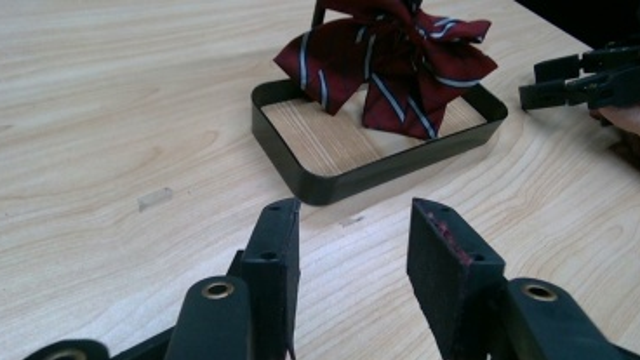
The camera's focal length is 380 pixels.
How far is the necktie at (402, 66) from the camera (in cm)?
26.9
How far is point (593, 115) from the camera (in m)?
0.381
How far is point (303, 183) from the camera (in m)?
0.239
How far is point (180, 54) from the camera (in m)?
0.323
